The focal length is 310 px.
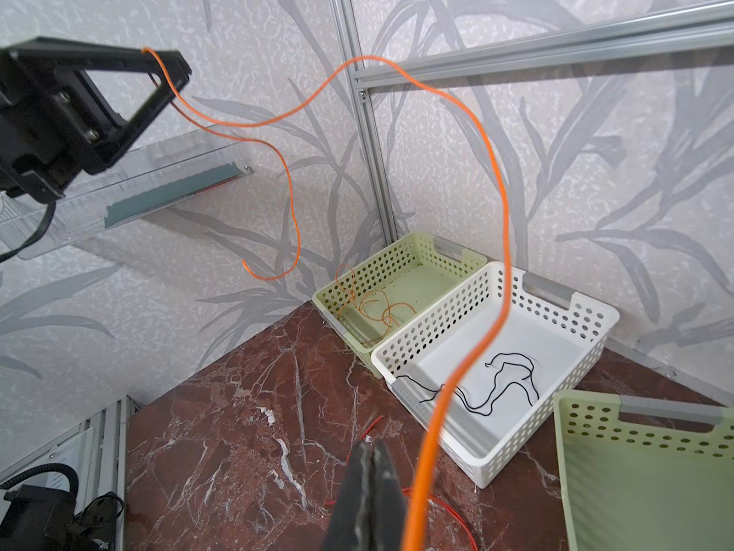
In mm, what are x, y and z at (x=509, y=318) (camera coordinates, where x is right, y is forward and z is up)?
(258, 563, -74)

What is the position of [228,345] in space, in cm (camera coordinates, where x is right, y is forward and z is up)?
(-34.0, 76.1, -16.1)

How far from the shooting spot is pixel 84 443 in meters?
0.59

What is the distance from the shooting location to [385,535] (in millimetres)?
60

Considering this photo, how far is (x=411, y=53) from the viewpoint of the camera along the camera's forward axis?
0.57 m

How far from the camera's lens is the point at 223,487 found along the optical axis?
0.46 meters

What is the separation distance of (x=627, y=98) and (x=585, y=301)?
247 millimetres

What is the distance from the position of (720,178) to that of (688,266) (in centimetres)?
10.6

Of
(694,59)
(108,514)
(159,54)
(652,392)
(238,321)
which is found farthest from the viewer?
(238,321)

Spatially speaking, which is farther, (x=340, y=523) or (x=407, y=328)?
(x=407, y=328)

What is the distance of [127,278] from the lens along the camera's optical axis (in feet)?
1.98

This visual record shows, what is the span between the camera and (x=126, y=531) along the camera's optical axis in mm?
446

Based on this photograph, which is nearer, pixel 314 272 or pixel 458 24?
pixel 458 24

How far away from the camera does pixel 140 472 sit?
0.52m

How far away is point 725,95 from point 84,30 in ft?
2.66

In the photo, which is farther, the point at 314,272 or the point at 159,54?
the point at 314,272

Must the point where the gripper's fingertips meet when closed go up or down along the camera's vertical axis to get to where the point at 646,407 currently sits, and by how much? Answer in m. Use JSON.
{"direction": "down", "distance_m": 0.080}

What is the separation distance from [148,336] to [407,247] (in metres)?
0.59

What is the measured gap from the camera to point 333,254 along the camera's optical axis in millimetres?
842

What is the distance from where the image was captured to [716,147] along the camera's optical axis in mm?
324

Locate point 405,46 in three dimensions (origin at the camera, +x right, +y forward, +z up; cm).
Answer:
(7.1, 57.6, 39.5)

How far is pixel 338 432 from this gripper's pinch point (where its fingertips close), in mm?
432

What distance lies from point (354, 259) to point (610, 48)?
0.66 meters

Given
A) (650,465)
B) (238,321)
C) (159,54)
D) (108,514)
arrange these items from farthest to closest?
(238,321), (108,514), (650,465), (159,54)

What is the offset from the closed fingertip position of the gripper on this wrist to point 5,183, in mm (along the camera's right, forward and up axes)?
(-226, 100, 105)

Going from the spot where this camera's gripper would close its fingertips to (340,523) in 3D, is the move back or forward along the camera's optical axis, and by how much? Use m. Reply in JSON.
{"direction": "back", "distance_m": 0.031}

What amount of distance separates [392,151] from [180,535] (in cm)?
76.5
